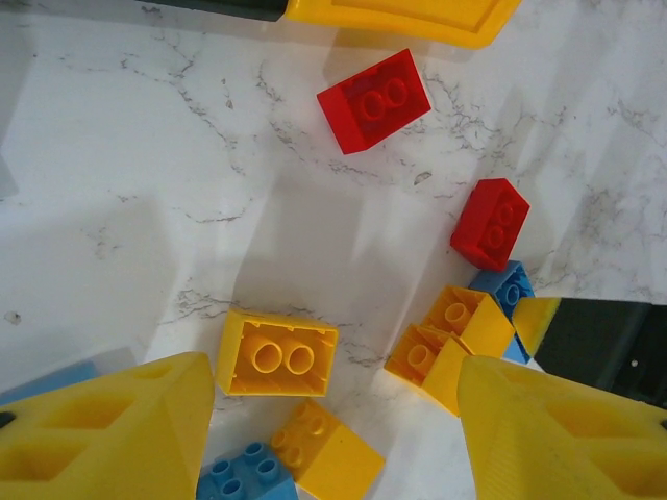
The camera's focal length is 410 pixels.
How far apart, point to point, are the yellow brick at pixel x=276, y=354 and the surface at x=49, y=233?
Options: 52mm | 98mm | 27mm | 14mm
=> 98mm
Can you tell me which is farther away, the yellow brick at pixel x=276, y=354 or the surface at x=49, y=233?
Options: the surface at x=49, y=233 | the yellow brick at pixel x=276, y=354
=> the yellow brick at pixel x=276, y=354
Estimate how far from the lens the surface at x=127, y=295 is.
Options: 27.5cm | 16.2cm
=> 16.2cm
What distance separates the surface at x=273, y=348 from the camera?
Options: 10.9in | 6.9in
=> 6.9in
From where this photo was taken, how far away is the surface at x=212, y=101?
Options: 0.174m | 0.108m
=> 0.174m
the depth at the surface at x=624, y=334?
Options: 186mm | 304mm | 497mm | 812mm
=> 186mm
